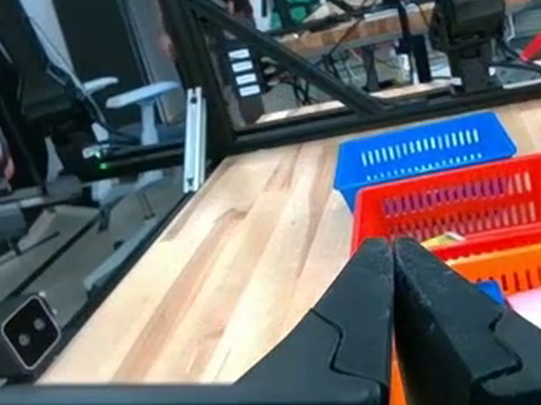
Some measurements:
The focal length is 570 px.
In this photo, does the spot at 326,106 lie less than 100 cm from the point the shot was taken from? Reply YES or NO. YES.
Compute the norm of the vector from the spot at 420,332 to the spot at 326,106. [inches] 30.6
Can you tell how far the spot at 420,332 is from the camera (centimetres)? 8.0
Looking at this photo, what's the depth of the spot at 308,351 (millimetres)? 65
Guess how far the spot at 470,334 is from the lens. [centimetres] 6.6
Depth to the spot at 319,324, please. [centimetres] 7.2
